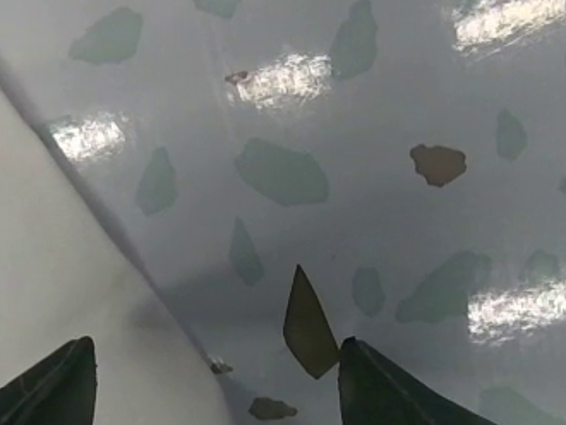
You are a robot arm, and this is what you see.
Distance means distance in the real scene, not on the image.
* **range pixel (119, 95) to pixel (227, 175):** 1.1in
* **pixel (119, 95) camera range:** 5.7in
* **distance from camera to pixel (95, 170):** 5.9in
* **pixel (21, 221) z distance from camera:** 6.1in
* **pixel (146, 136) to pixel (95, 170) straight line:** 0.6in
